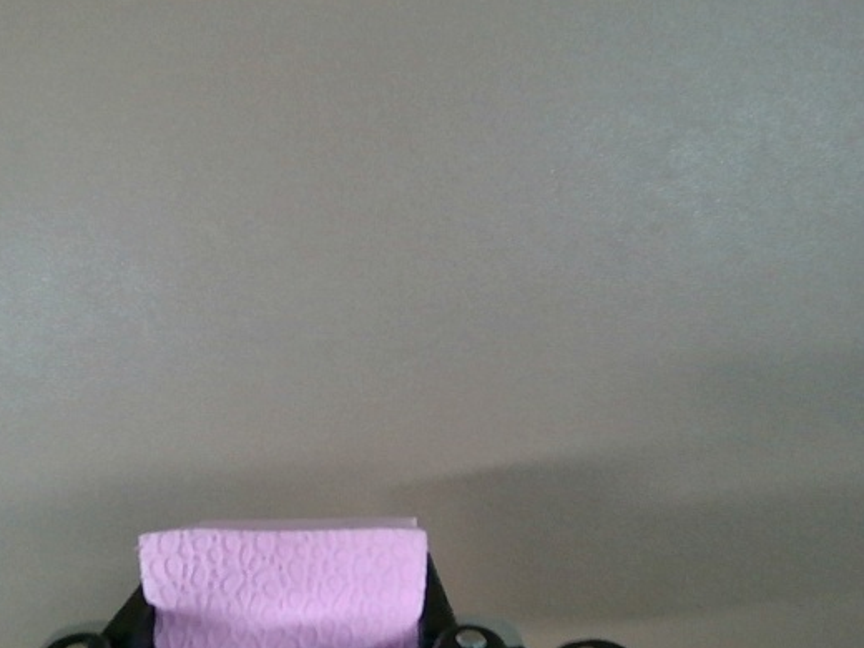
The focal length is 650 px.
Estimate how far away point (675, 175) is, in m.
0.252
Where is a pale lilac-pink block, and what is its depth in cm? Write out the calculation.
Position in the image: (288, 640)
Opposite edges: (155, 633), (417, 633)
Size in pixels = 417 - 155 = 262 px
Physical size: about 5.3 cm
Distance from the camera = focal length * physical size / size in pixels = 650 * 5.3 / 262 = 13.1 cm
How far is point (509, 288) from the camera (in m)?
0.264
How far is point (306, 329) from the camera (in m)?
0.278
